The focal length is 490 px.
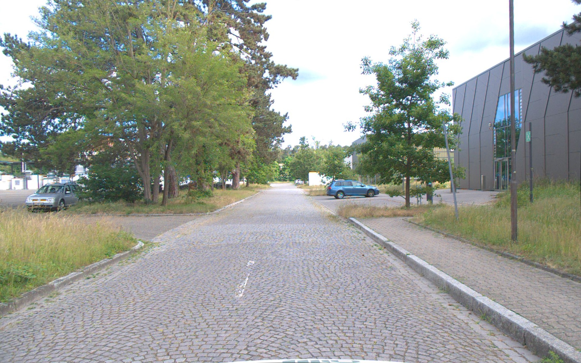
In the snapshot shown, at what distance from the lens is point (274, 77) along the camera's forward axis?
3628 centimetres

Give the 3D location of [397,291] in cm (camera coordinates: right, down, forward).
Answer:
(148, 156, 708)

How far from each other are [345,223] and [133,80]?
1440 centimetres

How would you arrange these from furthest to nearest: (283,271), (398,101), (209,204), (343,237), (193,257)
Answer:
1. (209,204)
2. (398,101)
3. (343,237)
4. (193,257)
5. (283,271)

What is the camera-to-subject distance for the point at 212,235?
14129 mm

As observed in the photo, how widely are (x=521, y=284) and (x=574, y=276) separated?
0.87 metres

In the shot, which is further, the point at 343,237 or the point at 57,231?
the point at 343,237

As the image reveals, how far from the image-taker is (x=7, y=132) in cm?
3123

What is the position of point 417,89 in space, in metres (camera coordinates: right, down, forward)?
(5.29, -3.66, 21.09)

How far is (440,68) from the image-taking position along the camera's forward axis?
1947 cm

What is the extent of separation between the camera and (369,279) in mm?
7765

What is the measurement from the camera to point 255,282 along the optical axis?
24.0 ft

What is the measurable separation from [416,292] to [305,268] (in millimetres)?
2173

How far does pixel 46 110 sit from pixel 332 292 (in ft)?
96.2

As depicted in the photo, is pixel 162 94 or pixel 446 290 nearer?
pixel 446 290

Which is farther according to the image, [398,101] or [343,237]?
[398,101]

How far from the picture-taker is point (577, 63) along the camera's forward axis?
488 inches

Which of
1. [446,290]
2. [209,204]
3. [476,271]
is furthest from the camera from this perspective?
[209,204]

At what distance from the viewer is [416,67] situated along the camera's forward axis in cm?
2018

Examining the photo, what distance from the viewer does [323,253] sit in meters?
10.6

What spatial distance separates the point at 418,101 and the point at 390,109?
1.63 m

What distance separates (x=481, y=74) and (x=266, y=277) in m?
40.7

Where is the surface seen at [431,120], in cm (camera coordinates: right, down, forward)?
(545, -222, 1959)
